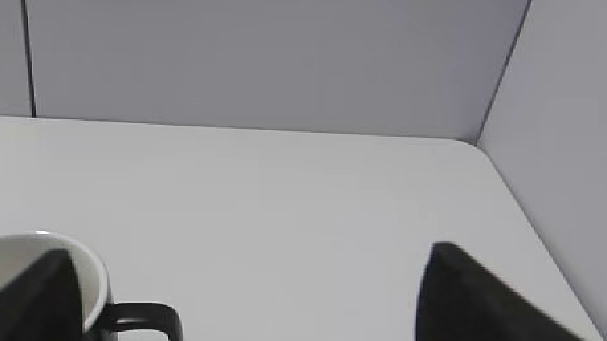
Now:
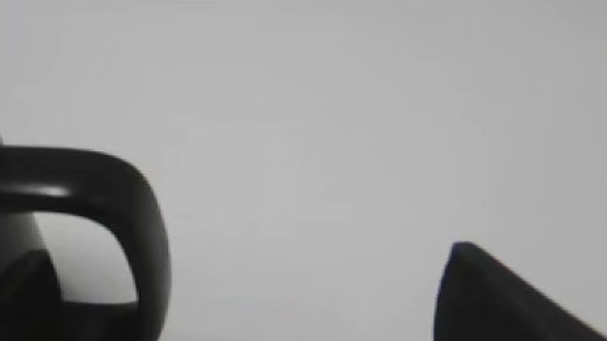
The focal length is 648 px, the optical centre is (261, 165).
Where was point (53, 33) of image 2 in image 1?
[80, 216]
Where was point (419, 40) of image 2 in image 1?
[297, 214]
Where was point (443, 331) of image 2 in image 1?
on the gripper
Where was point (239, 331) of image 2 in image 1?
out of view
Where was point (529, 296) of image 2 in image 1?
on the gripper
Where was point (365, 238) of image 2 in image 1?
[268, 334]
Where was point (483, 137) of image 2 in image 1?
[330, 275]
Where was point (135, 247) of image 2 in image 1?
out of view
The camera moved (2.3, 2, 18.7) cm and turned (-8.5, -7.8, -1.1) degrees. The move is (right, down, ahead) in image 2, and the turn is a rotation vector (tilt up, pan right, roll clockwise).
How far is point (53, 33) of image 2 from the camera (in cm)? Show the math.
Same point in image 1: (80, 216)
Lens distortion: small
With the camera's turn undone = (80, 216) rotated by (8.5, 7.8, 1.1) degrees = (172, 117)
Shift in x = 172 - 53 = 119 px
Pixels from centre = 172 - 261 = -89 px
Depth = (focal length * move right - pixels from centre * move ahead) / shift = (648 * 2.3 - (-89) * 18.7) / 119 = (1490.4 - (-1664.3)) / 119 = 3154.7 / 119 = 26.5 cm
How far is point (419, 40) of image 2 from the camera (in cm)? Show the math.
Same point in image 1: (297, 214)
Lens distortion: small
With the camera's turn undone = (297, 214) rotated by (8.5, 7.8, 1.1) degrees = (387, 119)
Shift in y = 119 - 40 = 79 px
Pixels from centre = 119 - 165 = -46 px
Depth = (focal length * move down - pixels from centre * move ahead) / shift = (648 * 2 - (-46) * 18.7) / 79 = (1296 - (-860.2)) / 79 = 2156.2 / 79 = 27.3 cm
